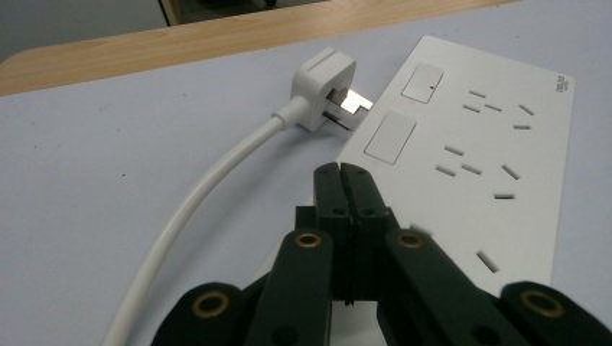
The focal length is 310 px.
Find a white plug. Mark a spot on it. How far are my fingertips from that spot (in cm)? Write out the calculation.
Where the fingertips would meet: at (334, 191), depth: about 11.2 cm
White plug: at (324, 75), depth: about 15.1 cm
Ahead = object depth - fingertip depth = 15.1 - 11.2 = 3.9 cm
Right of the fingertips: about -0.1 cm
Down from the fingertips: about -5.4 cm
Distance = sqrt(ahead^2 + right^2 + down^2) = sqrt(3.9^2 + (-0.1)^2 + (-5.4)^2) = 6.7 cm
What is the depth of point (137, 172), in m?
0.159
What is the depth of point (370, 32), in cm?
23.9
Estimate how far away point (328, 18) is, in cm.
29.3
